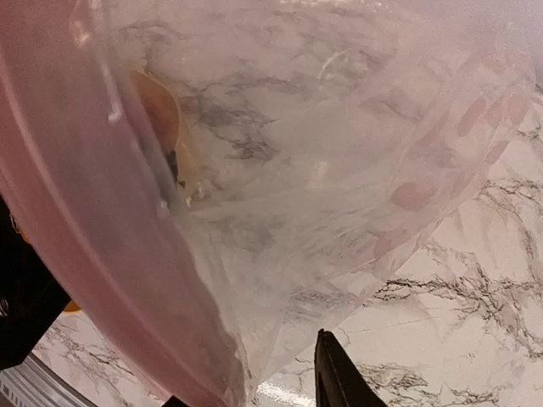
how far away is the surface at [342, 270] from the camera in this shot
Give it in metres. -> Approximately 0.297 m.
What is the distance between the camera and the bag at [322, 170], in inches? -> Roughly 12.5 in from the viewpoint.
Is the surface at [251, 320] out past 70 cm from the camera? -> no
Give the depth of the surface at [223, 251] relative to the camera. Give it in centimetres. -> That's 30.9 cm.
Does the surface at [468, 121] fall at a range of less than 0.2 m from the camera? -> no
